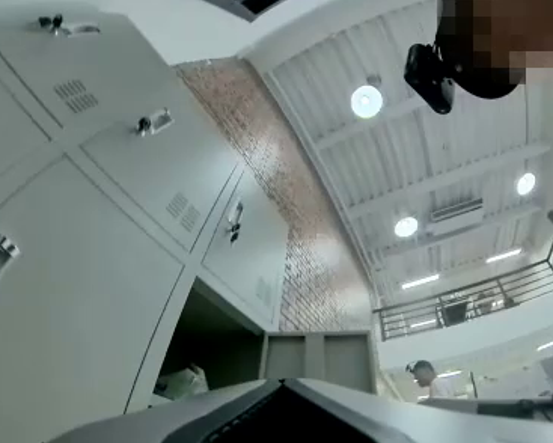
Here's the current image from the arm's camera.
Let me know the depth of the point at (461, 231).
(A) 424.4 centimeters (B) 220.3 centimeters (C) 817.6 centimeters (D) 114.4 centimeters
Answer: A
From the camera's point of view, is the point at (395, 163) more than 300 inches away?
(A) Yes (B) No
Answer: B
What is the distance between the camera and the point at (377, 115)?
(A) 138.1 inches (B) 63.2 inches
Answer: A
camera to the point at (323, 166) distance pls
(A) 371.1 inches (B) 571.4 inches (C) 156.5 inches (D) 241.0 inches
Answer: C
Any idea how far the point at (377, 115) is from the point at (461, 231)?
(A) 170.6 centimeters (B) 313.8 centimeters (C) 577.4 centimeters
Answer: B
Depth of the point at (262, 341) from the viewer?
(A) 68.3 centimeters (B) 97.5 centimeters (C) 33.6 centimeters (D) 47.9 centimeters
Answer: D
